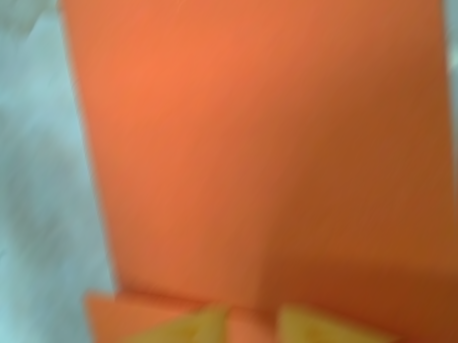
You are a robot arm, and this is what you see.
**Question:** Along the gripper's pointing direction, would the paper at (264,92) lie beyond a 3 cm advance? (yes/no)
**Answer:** no

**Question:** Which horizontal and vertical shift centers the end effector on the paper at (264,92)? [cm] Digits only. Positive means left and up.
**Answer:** (-0.2, +4.2)

